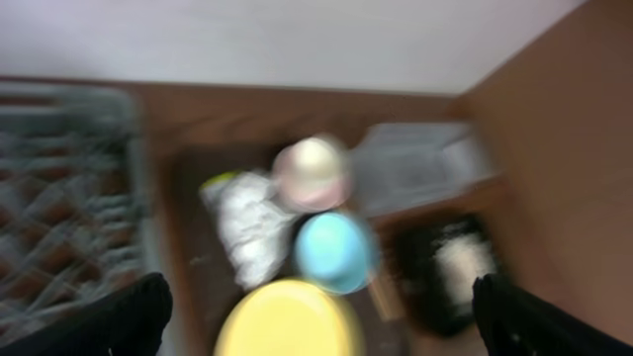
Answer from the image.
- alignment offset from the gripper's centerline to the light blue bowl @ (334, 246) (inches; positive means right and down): [1.0, 10.2]
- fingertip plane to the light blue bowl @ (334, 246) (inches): 13.9
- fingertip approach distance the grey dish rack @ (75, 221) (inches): 9.5
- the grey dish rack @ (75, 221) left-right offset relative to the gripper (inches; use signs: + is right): -11.2
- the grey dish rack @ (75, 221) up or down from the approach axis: down
